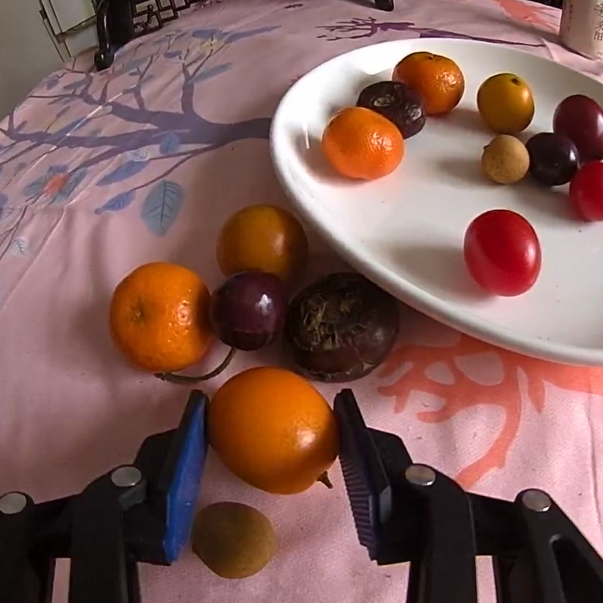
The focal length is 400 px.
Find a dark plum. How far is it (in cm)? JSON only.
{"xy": [250, 310], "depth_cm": 12.6}
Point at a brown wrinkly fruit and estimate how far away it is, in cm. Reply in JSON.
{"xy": [342, 327], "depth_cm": 12.6}
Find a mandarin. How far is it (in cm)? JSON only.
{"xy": [161, 316], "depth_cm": 13.0}
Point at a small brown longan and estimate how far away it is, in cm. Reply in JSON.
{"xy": [234, 538], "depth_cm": 9.7}
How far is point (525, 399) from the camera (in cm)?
11.9
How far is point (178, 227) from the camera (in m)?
0.199
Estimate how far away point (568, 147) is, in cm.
14.7
